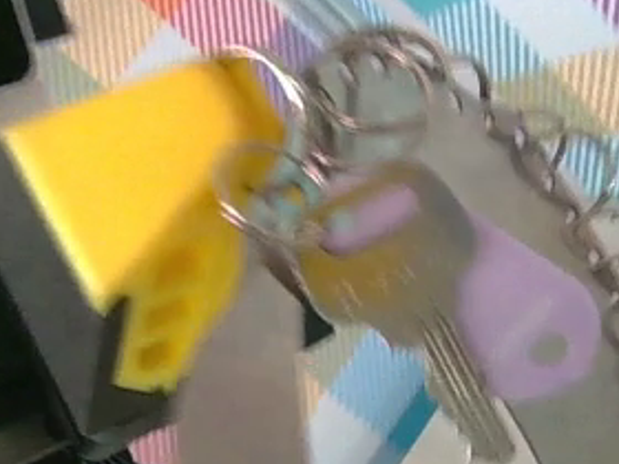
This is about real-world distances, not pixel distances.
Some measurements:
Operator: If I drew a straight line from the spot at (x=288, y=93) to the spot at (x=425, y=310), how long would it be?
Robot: Approx. 3.9cm
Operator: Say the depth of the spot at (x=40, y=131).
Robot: Approx. 13.3cm
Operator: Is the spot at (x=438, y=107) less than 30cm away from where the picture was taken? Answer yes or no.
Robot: Yes
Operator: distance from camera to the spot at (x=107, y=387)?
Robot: Approx. 14.5cm
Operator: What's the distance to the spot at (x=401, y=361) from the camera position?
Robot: Approx. 90.9cm
